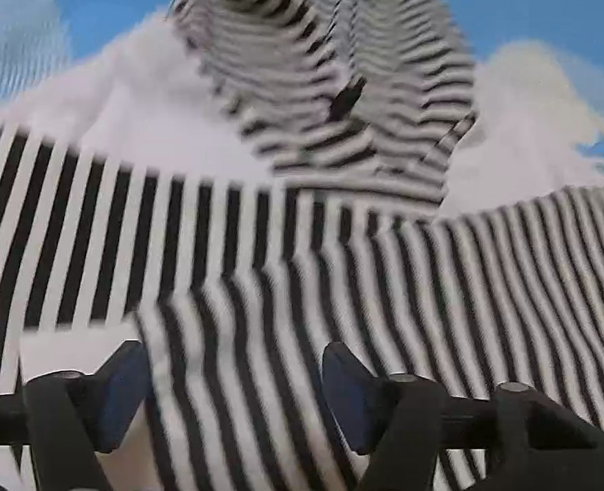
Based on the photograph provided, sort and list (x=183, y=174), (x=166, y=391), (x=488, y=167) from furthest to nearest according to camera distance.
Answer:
(x=488, y=167)
(x=183, y=174)
(x=166, y=391)

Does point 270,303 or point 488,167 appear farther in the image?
point 488,167

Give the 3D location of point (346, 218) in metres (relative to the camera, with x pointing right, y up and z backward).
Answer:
(0.025, 0.015, -0.289)

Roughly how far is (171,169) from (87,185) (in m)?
0.049

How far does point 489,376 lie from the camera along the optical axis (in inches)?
10.25

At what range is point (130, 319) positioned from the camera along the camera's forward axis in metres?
0.230

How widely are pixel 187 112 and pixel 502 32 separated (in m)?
0.348

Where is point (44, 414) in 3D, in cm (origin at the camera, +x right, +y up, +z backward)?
(-4.4, -3.0, -7.8)

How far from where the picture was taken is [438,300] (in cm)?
27.6

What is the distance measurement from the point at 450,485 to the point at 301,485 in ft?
0.240

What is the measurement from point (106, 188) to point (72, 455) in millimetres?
209

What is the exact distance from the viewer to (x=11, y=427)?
0.078m

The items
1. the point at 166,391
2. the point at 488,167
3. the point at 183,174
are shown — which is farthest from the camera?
the point at 488,167

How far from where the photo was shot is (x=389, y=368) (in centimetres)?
25.2

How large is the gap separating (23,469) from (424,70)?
361 mm

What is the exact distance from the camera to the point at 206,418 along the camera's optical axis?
0.710 ft

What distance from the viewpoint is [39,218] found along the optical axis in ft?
0.764

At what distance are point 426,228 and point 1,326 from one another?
23.6cm

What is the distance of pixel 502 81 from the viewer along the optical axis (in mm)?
416

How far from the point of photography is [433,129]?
34.0cm

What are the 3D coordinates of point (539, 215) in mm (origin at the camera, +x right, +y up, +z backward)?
(166, 20, -326)

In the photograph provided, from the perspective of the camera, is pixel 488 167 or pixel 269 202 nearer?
pixel 269 202

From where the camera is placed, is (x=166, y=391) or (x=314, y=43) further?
(x=314, y=43)
